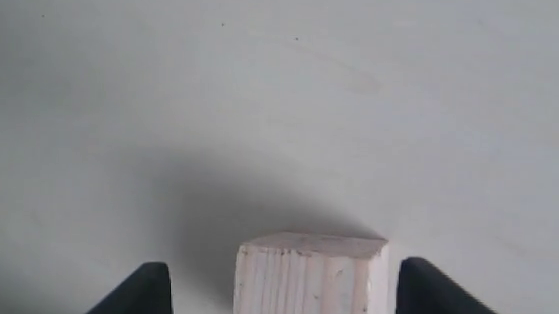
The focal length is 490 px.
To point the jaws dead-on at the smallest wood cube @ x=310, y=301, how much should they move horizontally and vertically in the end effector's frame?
10 mm to the right, 34 mm down
